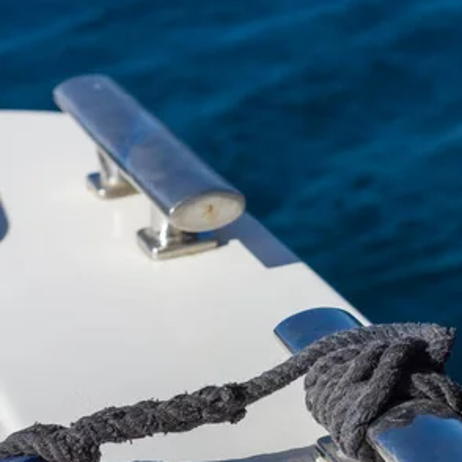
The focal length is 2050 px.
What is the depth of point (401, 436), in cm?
128.8
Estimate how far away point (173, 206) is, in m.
1.570
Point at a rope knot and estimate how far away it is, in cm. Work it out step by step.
Position in the image: (381, 387)
Edges: (335, 440), (436, 324)
Span in pixels = sqrt((436 - 335)^2 + (440 - 324)^2) = 154 px
True span ≈ 10.0 cm
Distance = focal length * true span / span in pixels = 2050 * 10.0 / 154 = 133.1 cm
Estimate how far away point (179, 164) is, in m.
1.623
